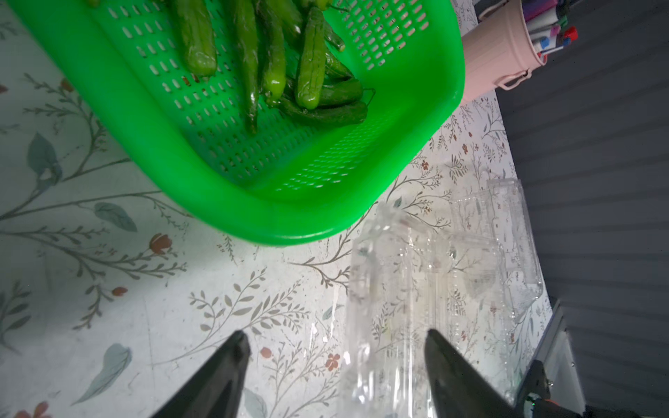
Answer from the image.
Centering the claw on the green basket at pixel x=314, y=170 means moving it 1.4 cm left and 3.1 cm up.
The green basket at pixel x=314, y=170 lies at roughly 17.9 cm from the camera.
